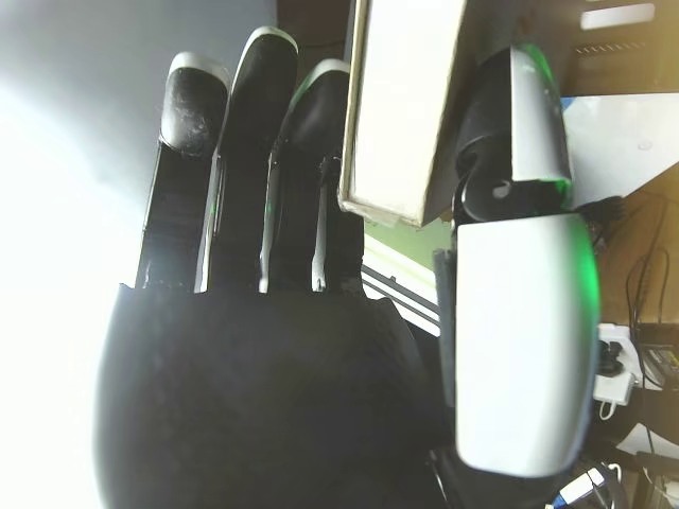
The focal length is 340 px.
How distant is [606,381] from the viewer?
2.462 feet

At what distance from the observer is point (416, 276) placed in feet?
1.300

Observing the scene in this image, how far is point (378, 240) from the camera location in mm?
390
